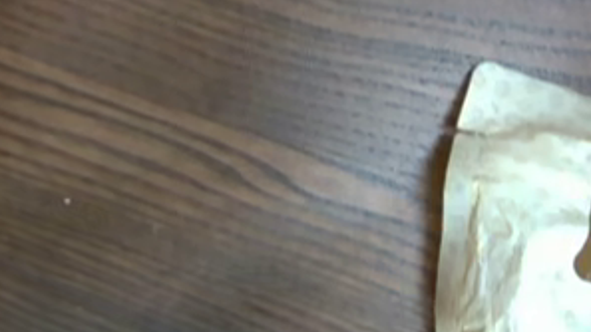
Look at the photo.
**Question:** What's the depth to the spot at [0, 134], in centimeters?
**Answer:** about 22.2cm

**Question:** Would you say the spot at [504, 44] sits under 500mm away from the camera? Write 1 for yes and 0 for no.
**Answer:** 1

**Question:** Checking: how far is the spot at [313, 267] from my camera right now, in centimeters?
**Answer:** about 22.6cm

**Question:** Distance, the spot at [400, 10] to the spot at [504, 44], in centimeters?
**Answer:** about 3.6cm

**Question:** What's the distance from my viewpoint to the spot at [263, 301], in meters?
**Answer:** about 0.225m

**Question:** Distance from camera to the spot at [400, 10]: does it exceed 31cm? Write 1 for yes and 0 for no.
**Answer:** 0

